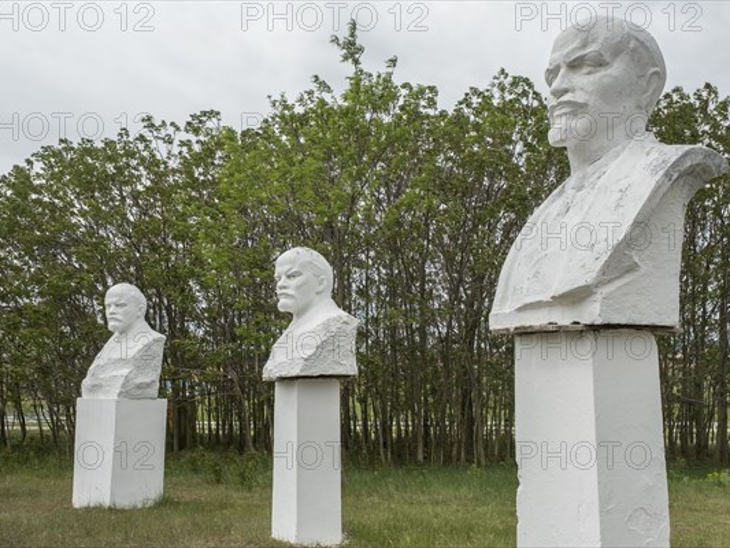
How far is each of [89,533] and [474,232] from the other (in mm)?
7868

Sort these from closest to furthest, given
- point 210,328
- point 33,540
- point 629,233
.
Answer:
point 629,233 < point 33,540 < point 210,328

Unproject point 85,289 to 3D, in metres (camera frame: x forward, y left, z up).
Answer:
(14.62, 4.88, -0.28)

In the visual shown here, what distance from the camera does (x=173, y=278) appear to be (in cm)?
1448

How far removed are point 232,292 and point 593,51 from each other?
9.33 metres

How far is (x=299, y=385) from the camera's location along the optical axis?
22.6 ft

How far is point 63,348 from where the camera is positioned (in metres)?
15.1

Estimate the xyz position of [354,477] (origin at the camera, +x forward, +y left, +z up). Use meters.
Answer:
(11.64, 0.15, -2.84)

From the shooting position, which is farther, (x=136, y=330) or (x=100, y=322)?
(x=100, y=322)

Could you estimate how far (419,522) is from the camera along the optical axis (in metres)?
7.76

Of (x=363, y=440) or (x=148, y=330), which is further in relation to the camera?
(x=363, y=440)

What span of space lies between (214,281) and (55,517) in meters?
4.29

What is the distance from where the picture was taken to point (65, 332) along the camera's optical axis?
1515 cm

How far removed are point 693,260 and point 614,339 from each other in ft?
33.6

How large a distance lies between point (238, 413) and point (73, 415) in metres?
3.34

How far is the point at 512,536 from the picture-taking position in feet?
23.2

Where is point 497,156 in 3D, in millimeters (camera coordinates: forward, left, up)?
(12601, -2014, 1775)

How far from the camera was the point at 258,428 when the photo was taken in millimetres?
16872

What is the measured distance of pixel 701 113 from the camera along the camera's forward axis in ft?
43.2

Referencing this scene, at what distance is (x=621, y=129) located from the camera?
3.68 m

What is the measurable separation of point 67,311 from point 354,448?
5722mm

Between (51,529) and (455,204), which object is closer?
(51,529)

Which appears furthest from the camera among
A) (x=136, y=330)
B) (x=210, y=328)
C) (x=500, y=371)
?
(x=210, y=328)
